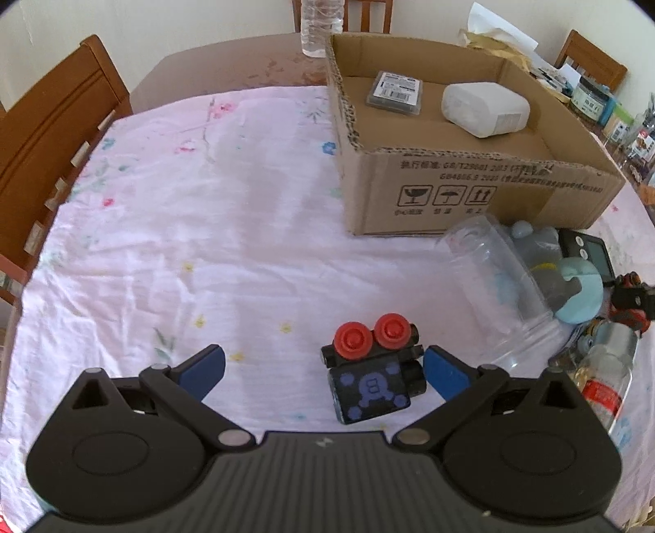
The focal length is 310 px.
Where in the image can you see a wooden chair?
[53, 135]

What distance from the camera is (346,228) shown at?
0.697ft

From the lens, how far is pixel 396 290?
19.3cm

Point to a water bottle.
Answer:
(319, 24)

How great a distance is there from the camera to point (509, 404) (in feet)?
0.260

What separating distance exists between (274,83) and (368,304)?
324 millimetres

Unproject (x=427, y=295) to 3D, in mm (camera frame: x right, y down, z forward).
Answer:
(67, 13, 191)

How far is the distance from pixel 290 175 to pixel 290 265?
0.086 metres

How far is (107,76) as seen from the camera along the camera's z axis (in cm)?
33.3

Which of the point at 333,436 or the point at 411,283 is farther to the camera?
the point at 411,283

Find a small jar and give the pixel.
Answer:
(605, 369)

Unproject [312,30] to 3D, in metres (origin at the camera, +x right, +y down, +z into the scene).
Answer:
(-0.017, -0.366, 0.347)

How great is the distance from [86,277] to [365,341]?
0.221 metres

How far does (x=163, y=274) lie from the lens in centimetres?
19.4

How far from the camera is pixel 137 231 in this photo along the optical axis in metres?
0.214

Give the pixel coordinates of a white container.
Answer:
(484, 107)

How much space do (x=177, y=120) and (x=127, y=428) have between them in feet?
1.136

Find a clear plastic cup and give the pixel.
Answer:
[491,282]

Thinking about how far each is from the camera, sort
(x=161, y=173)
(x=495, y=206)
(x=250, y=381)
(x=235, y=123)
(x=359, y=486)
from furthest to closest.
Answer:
1. (x=235, y=123)
2. (x=161, y=173)
3. (x=495, y=206)
4. (x=250, y=381)
5. (x=359, y=486)

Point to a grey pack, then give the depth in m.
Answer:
(396, 91), 0.276 m

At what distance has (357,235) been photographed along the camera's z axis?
21.1 centimetres

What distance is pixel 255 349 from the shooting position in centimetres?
17.2

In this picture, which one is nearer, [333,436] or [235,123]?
[333,436]
